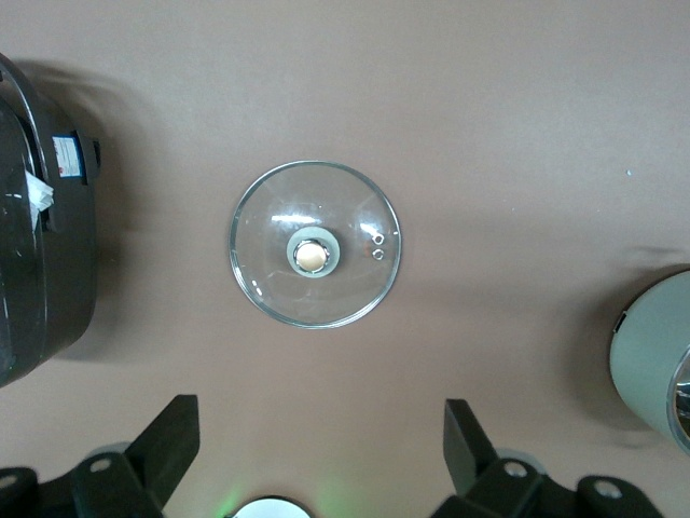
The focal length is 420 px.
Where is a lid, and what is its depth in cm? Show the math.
Location: (315, 234)
Edges: (230, 244), (400, 244)
Apparent size = 400 - 230 = 170 px
Physical size: about 23.9 cm
Distance from the camera = focal length * physical size / apparent size = 420 * 23.9 / 170 = 59.0 cm
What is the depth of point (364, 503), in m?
0.697
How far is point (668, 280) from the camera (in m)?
0.565
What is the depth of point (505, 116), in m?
0.544
